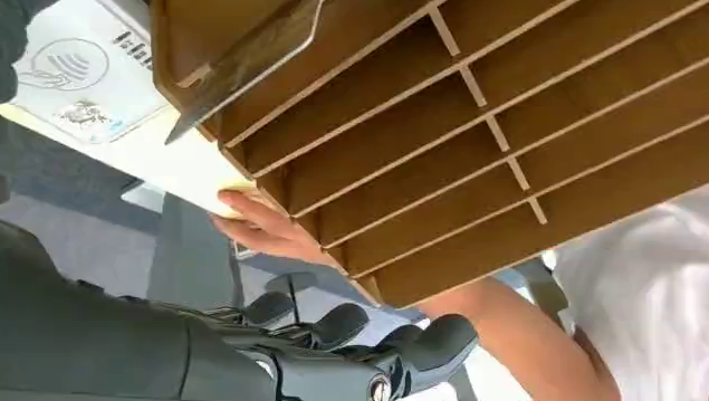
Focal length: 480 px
Is point column 684, row 125 nearer to the point the photo was taken from than point column 594, row 351? Yes or no?
=> yes
Does point column 555, row 374 lie farther from the camera than point column 625, row 136? Yes or no?
=> yes
In terms of distance to the camera, which is greater: point column 582, row 375 or point column 412, row 237? Tell me briefly.
=> Farther: point column 582, row 375
Please report the distance between the lens and point column 547, row 362. In inches, please. Tell me briefly.
=> 26.0 in.
